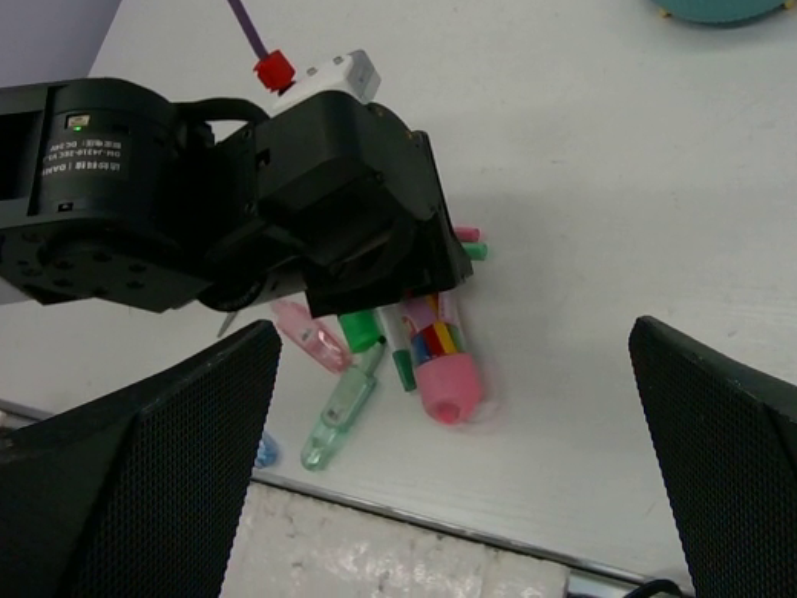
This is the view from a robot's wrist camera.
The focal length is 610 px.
In the approach direction, what's the distance between the fingertips and the pink cap at 449,382? [cm] Roughly is fine.
Answer: 10 centimeters
How far forward of the tool tip is the pink clip at 296,322, along the tool axis? [cm] Roughly is fine.
Answer: 19 centimeters
what's the side-to-side gap from the fingers to the pink clip at 296,322
[cm] Roughly is fine.
Answer: 14 centimeters to the left
